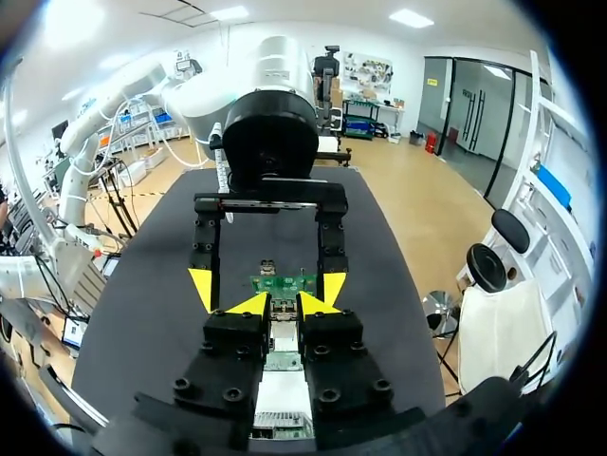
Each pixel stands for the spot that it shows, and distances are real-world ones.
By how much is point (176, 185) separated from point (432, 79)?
4.649 metres

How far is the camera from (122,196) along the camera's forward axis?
2032 millimetres

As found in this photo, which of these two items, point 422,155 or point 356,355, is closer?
point 356,355

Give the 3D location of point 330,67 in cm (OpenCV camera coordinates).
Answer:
(39.4, -154.1, 154.5)

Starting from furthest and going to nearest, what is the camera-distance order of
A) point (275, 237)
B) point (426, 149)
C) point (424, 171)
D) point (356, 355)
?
point (426, 149)
point (424, 171)
point (275, 237)
point (356, 355)

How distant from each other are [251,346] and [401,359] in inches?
11.46

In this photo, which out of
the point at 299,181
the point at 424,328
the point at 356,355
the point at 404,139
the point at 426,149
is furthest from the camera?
the point at 404,139

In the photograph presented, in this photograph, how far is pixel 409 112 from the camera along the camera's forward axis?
3.296 meters

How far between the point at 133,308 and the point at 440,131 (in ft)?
14.976

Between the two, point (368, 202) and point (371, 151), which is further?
point (371, 151)

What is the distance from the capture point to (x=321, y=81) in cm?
166.8

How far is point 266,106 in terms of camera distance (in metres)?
0.109

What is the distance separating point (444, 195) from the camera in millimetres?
2000

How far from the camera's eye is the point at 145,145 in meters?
3.445

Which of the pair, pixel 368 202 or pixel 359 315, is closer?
pixel 359 315

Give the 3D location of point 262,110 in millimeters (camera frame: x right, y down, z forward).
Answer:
(-18, -68, 108)

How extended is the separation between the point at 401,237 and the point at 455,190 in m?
1.669

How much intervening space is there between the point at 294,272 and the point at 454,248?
1.783 m

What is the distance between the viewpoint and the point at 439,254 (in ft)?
4.341

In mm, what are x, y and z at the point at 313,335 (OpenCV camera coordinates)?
(9, 47, 72)

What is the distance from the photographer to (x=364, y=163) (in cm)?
253.2

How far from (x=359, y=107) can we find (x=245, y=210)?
400.5 centimetres

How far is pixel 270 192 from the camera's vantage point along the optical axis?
0.164 m
